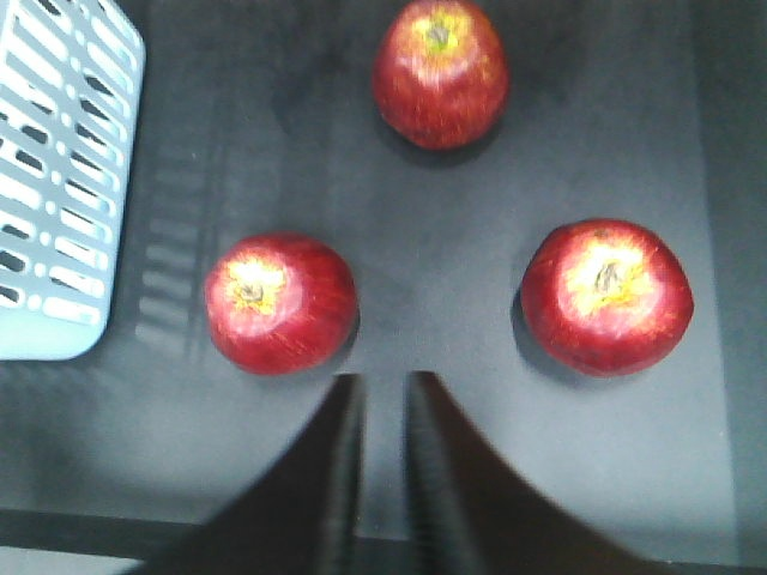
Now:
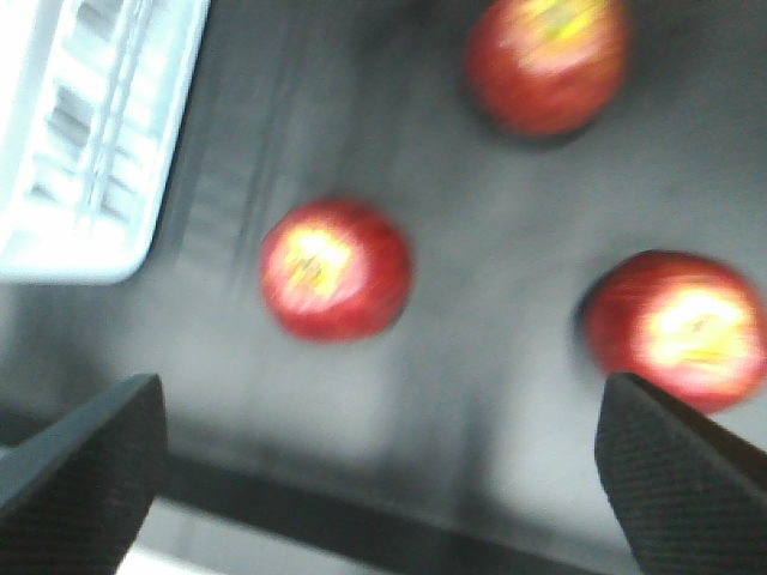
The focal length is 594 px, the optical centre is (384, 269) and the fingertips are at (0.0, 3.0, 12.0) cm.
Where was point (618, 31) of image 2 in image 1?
[492, 37]
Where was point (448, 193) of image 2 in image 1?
[381, 215]
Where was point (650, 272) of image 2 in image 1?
[560, 238]
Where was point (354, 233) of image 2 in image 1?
[285, 256]
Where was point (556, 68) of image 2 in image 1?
[447, 76]
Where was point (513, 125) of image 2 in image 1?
[424, 137]
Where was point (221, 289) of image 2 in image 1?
[181, 348]
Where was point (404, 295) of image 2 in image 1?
[353, 315]
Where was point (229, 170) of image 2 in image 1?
[175, 235]
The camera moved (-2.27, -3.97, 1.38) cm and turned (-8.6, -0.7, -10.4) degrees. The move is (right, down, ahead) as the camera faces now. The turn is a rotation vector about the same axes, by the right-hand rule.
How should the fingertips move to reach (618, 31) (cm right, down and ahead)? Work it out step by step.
Same point in image 1: (492, 37)
Lens distortion: small
Corrected for the turn = (492, 37) rotated by (8.6, 0.7, 10.4) degrees = (559, -47)
Shift in y = -47 - 31 = -78 px
Pixels from centre = -47 - 269 = -316 px
Depth = (focal length * move down - pixels from centre * move ahead) / shift = (594 * (-3.97) - (-316) * 1.38) / (-78) = (-2358.18 - (-436.08)) / (-78) = -1922.1 / (-78) = 24.6 cm
Right of the camera = (x - centre x) * depth / focal length = (618 - 384) * 24.6 / 594 = 9.7 cm
Down from the camera = (y - centre y) * depth / focal length = (31 - 269) * 24.6 / 594 = -9.9 cm
From the fingertips = (right, down, depth) - fingertips = (9.7, -9.9, 24.6) - (0.0, 3.0, 12.0) = (9.7, -12.9, 12.6) cm
Between the fingers? no
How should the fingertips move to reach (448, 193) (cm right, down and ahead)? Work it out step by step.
Same point in image 1: (381, 215)
Lens distortion: small
Corrected for the turn = (381, 215) rotated by (8.6, 0.7, 10.4) degrees = (407, 125)
Shift in y = 125 - 193 = -68 px
Pixels from centre = 125 - 269 = -144 px
Depth = (focal length * move down - pixels from centre * move ahead) / shift = (594 * (-3.97) - (-144) * 1.38) / (-68) = (-2358.18 - (-198.72)) / (-68) = -2159.46 / (-68) = 31.8 cm
Right of the camera = (x - centre x) * depth / focal length = (448 - 384) * 31.8 / 594 = 3.4 cm
Down from the camera = (y - centre y) * depth / focal length = (193 - 269) * 31.8 / 594 = -4.1 cm
From the fingertips = (right, down, depth) - fingertips = (3.4, -4.1, 31.8) - (0.0, 3.0, 12.0) = (3.4, -7.1, 19.8) cm
Between the fingers? no
